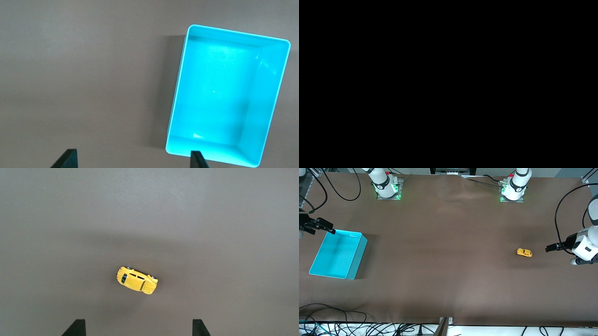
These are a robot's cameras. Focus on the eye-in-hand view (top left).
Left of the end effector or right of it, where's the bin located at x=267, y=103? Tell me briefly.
Right, as far as I can tell.
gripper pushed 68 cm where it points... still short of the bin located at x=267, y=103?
No.
